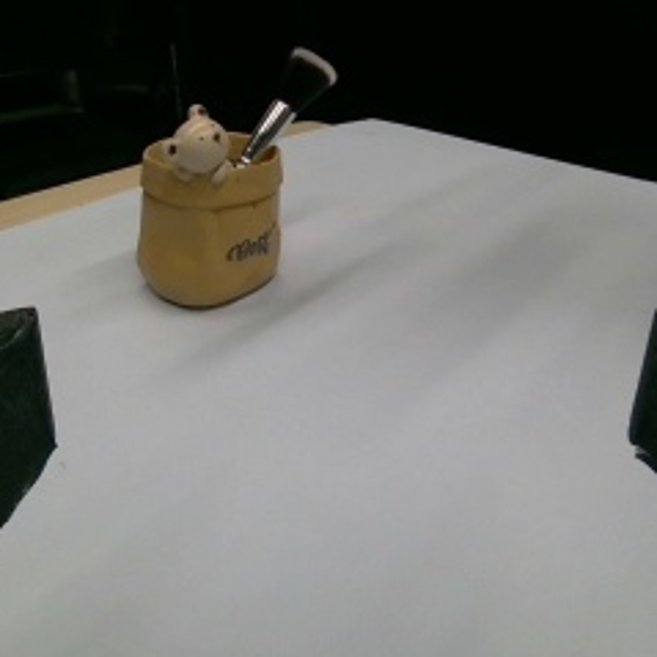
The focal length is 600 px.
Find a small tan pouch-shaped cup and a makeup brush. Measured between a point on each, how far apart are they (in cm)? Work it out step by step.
Small tan pouch-shaped cup: pixel (207, 235), depth: about 31.0 cm
Makeup brush: pixel (314, 72), depth: about 30.8 cm
Difference across the image: about 10.1 cm
Depth difference = 31.0 - 30.8 = 0.2 cm
Total distance = sqrt(difference across the image^2 + depth difference^2) = sqrt(10.1^2 + 0.2^2) = 10.1 cm
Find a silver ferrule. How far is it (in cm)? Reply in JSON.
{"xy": [276, 119], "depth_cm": 32.0}
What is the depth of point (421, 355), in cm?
30.3
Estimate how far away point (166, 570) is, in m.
0.194
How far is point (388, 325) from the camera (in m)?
0.327
